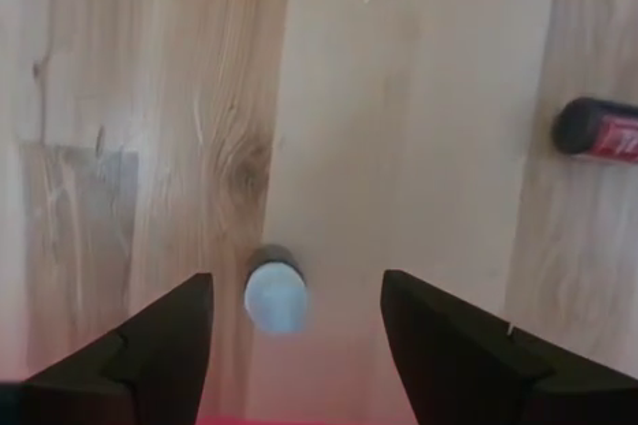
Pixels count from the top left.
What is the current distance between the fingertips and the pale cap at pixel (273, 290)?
1.3 centimeters
